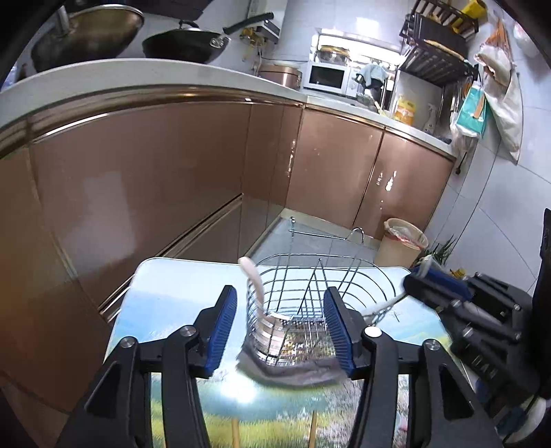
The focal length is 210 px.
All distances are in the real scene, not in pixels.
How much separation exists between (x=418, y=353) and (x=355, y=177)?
113.5 centimetres

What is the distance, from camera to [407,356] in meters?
0.064

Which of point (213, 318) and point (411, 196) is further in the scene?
point (411, 196)

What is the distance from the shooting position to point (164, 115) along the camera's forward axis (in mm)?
276

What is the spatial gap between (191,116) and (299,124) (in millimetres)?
823

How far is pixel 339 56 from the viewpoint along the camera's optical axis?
1.124 m

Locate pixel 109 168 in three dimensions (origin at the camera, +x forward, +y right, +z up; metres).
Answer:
(0.219, -0.245, 0.096)

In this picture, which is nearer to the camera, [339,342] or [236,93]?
[339,342]

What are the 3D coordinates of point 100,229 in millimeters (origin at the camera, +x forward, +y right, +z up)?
(234, -272, 8)

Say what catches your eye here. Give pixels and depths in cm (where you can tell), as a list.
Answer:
- pink spoon (258,288): 17.4 cm
- wire utensil basket (309,296)

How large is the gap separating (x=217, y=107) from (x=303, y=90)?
128.8 centimetres

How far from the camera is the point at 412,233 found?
1014 millimetres

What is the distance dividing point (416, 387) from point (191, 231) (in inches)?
20.39

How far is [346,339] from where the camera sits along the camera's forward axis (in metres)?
0.077

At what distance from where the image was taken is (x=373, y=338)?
0.071 m

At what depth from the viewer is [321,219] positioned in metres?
1.293

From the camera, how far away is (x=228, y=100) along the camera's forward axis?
1.372 ft

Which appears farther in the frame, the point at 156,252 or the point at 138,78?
the point at 156,252
